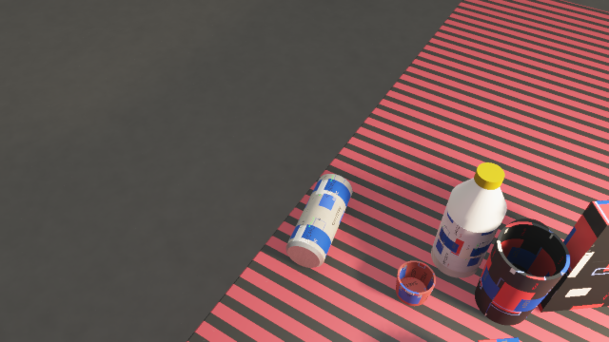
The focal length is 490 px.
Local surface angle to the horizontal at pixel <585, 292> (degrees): 90
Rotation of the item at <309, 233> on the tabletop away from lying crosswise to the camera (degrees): 69
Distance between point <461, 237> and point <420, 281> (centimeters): 9.0
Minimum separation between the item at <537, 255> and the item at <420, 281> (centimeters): 5.4
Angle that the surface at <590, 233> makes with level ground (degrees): 90
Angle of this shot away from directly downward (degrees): 43
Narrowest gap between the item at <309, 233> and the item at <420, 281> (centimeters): 9.3
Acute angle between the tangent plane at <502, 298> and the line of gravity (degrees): 3
